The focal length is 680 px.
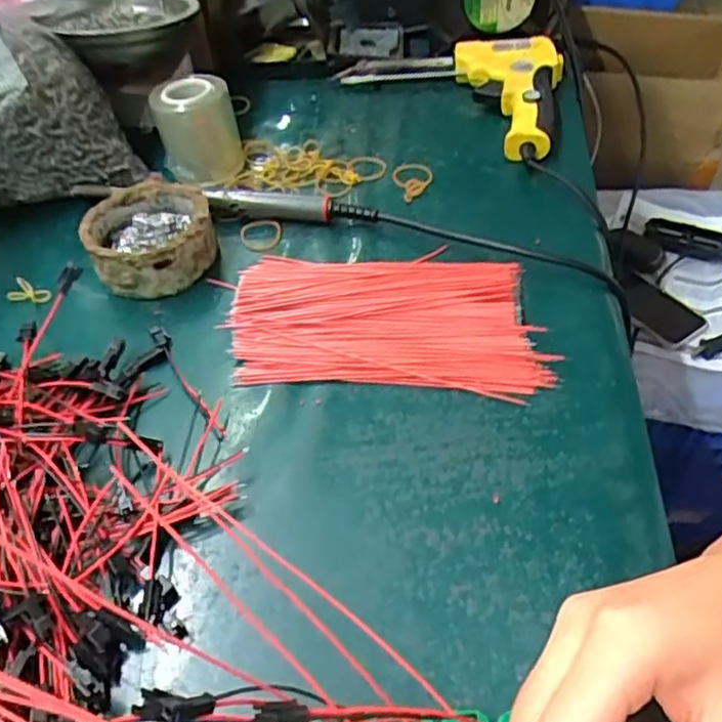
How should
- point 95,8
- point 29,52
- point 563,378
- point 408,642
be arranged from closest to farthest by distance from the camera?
point 408,642, point 563,378, point 29,52, point 95,8

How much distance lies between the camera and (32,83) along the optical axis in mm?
476

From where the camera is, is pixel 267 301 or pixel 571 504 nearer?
pixel 571 504

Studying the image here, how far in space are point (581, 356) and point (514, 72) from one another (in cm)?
31.0

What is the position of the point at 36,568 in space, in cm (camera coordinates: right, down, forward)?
(-14.4, 9.2, 30.1)

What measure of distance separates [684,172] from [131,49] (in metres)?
1.008

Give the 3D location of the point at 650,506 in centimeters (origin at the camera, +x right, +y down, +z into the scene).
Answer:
(14.3, 7.2, 33.1)

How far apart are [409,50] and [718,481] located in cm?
71.3

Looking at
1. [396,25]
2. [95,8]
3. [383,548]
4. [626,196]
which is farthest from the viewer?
[626,196]

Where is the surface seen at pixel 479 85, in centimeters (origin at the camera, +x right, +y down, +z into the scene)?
(10.5, -24.2, 60.3)

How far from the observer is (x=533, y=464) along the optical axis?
354 mm

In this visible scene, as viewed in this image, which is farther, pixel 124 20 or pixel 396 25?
pixel 396 25

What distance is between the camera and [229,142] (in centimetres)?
56.9

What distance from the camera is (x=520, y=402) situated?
38.3cm

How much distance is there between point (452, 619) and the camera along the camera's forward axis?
11.95 inches

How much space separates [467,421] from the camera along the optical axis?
0.377m

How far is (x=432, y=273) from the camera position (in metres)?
0.437

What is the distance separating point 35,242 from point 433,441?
357 millimetres

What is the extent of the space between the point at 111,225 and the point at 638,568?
0.411 m

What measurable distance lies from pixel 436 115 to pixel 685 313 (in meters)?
0.493

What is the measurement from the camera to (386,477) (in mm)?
356

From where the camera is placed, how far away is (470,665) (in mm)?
289
